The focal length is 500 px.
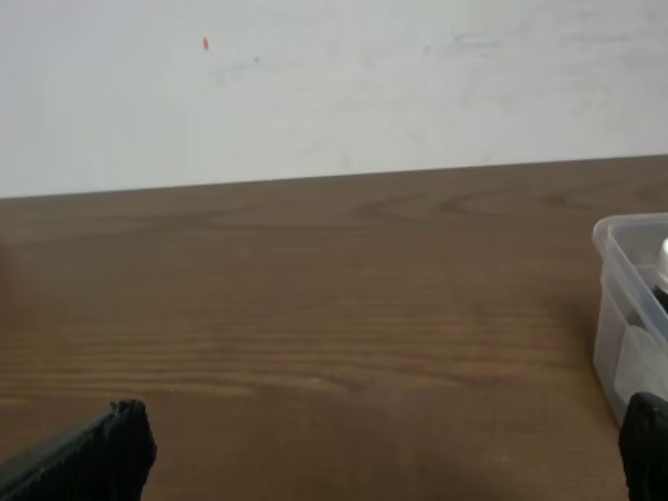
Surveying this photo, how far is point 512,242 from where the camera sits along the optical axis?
0.450 m

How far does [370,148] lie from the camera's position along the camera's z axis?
602 mm

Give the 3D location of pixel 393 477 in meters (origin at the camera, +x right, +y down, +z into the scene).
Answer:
(0.033, 0.123, 0.267)

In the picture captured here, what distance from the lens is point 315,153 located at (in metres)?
0.614

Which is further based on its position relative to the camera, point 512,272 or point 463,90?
point 463,90

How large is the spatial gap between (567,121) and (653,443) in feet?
1.825

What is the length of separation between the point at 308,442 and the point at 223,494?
0.053m

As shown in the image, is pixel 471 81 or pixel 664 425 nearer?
pixel 664 425

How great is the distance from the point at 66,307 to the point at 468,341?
34.5 centimetres

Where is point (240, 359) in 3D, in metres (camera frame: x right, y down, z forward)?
(-0.066, 0.079, 0.365)

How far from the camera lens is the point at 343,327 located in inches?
14.94

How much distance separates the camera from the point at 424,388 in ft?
1.037

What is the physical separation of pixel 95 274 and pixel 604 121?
574 millimetres

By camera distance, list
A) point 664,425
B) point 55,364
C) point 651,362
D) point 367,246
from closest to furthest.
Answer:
point 664,425 < point 651,362 < point 55,364 < point 367,246

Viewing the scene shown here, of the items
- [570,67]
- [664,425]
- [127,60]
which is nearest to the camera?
[664,425]

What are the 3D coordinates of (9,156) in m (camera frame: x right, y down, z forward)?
(-0.411, -0.120, 0.661)

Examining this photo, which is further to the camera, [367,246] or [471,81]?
[471,81]

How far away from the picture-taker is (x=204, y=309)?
0.422m

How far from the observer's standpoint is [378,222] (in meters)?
0.513

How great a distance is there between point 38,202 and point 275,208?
0.332 m

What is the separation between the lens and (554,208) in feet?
1.617

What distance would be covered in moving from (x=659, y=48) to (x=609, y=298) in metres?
0.400

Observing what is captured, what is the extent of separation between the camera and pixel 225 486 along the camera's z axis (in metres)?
0.277
